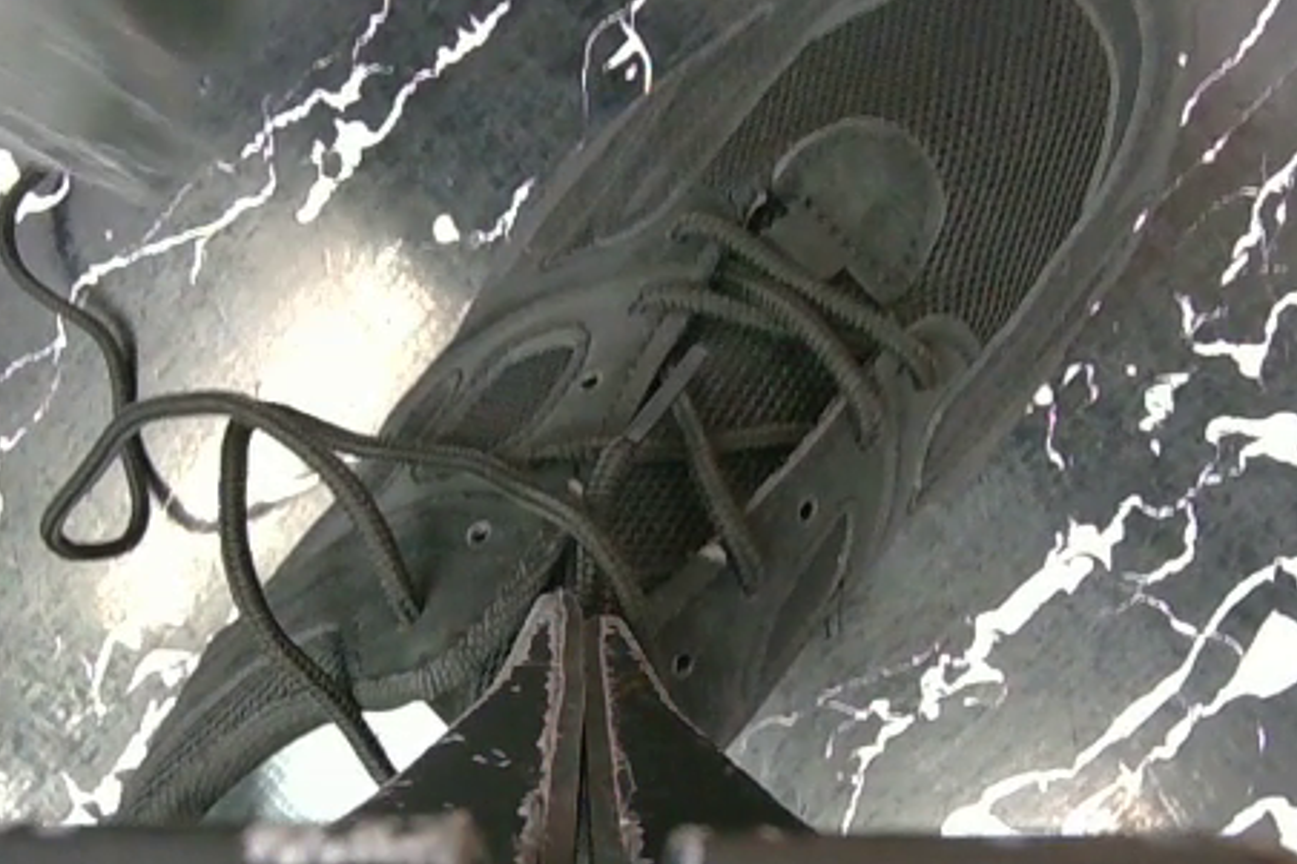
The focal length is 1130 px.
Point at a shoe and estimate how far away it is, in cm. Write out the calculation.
Location: (779, 308)
Edge pixels: (147, 756), (1182, 90)
Apparent size = √((1182 - 147)² + (756 - 90)²) = 1231 px
True size ≈ 20.8 cm
Distance from the camera = focal length × true size / apparent size = 1130 × 20.8 / 1231 = 19.1 cm
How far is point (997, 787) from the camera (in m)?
0.257
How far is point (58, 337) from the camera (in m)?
0.281
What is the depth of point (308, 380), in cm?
27.2
